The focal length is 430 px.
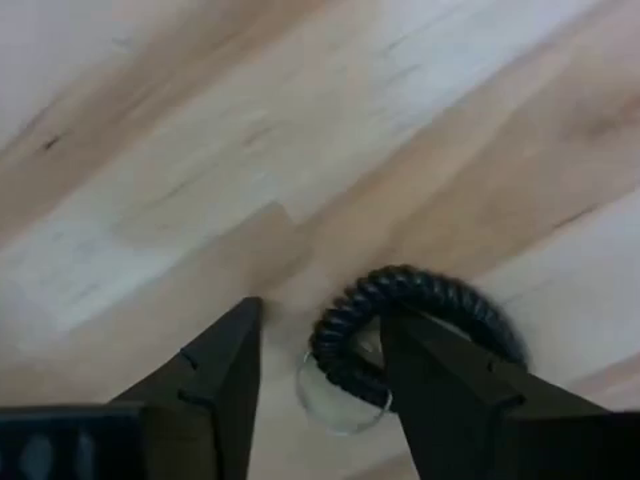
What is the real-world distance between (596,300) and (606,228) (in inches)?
0.79

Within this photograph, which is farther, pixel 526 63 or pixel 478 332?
pixel 478 332

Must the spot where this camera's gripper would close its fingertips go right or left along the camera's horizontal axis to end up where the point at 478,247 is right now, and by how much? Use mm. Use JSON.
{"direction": "right", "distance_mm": 35}

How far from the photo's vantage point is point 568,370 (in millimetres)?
122

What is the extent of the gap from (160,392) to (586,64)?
0.10 metres

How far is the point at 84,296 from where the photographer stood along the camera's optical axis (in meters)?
0.10

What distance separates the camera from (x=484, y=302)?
0.355 ft

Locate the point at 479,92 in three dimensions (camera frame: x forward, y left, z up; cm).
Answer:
(8.9, -3.1, 2.9)

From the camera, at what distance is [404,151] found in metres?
0.09

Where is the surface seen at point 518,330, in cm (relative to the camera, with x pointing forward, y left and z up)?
(11.5, -5.1, -2.3)

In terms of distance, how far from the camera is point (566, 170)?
97 millimetres

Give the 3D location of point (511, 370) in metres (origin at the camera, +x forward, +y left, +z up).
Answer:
(0.073, -0.031, -0.021)

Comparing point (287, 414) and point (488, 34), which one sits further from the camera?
point (287, 414)

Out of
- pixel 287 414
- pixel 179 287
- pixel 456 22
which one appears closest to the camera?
pixel 456 22

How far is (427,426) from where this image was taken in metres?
0.08

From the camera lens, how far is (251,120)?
0.09 meters

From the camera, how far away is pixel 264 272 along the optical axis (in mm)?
104

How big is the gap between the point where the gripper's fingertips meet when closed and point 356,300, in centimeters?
1.0

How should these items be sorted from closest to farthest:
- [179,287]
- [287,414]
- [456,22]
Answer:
[456,22] < [179,287] < [287,414]

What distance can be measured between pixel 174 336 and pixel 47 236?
3.9cm

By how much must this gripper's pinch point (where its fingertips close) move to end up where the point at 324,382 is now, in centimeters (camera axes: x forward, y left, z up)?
(1.0, 0.0, -1.9)

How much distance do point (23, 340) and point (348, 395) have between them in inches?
3.54

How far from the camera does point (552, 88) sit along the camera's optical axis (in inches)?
3.51

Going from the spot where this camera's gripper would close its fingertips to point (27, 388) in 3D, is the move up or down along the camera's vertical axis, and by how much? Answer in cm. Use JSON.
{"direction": "down", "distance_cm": 2.2}

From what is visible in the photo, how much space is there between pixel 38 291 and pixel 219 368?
2.53 inches

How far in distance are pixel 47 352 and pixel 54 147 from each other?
2.28 inches
